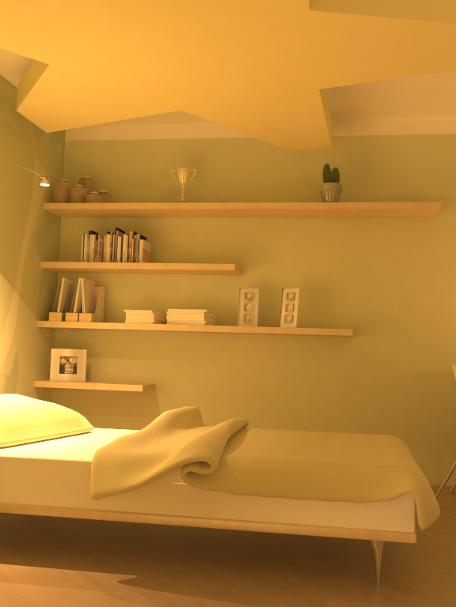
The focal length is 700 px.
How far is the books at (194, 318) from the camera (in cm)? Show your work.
Opposite edges: (167, 319), (216, 317)
Real size ~ 32.6 cm
Size in pixels = sqrt((216 - 167)**2 + (319 - 317)**2) = 49 px
Depth = focal length * real size / size in pixels = 700 * 32.6 / 49 = 465.7 cm
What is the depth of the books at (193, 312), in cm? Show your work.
Opposite edges: (166, 311), (214, 312)
Real size ~ 31.9 cm
Size in pixels = sqrt((214 - 166)**2 + (312 - 311)**2) = 48 px
Depth = focal length * real size / size in pixels = 700 * 31.9 / 48 = 465.2 cm
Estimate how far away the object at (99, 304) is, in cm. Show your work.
Opposite edges: (95, 287), (95, 322)
Real size ~ 24.1 cm
Size in pixels = 322 - 287 = 35 px
Depth = focal length * real size / size in pixels = 700 * 24.1 / 35 = 482.0 cm
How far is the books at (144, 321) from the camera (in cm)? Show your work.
Opposite edges: (124, 321), (164, 322)
Real size ~ 26.9 cm
Size in pixels = sqrt((164 - 124)**2 + (322 - 321)**2) = 40 px
Depth = focal length * real size / size in pixels = 700 * 26.9 / 40 = 470.8 cm
